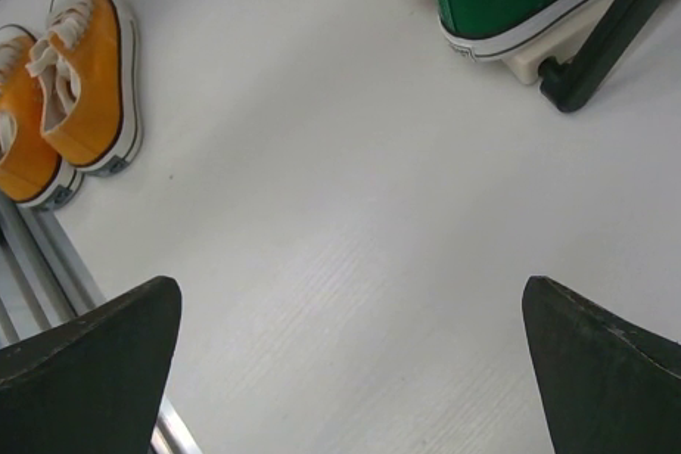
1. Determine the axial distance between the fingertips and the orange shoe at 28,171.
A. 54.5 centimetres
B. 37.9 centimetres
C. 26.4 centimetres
C. 26.4 centimetres
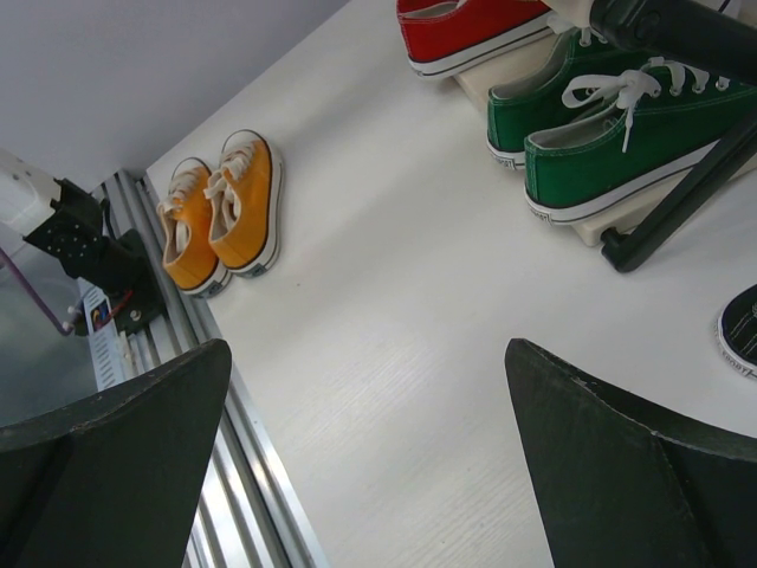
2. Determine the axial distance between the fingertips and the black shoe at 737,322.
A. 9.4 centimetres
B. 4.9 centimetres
A. 9.4 centimetres
